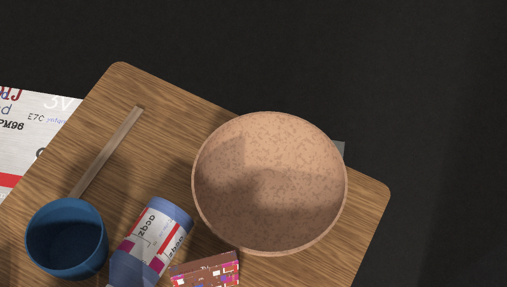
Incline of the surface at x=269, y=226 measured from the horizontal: 23°
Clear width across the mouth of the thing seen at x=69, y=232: 7.7 cm
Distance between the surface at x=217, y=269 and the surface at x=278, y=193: 15.2 cm
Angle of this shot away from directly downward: 28°
